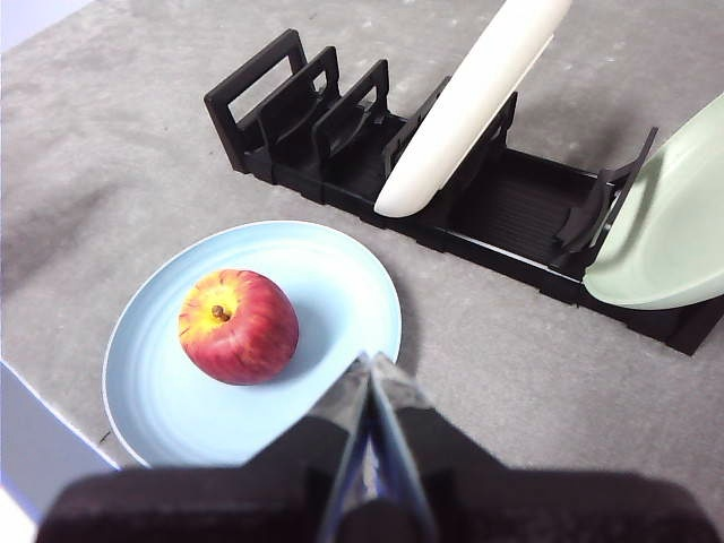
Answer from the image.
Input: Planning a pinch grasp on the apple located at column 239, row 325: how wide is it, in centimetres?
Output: Just about 7.5 centimetres.
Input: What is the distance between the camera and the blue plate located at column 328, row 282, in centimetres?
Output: I'd say 38.3 centimetres.
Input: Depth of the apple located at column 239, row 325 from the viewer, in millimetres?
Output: It's 294 millimetres away.
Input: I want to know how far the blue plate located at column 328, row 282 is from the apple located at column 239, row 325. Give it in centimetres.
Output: Looks like 10.2 centimetres.
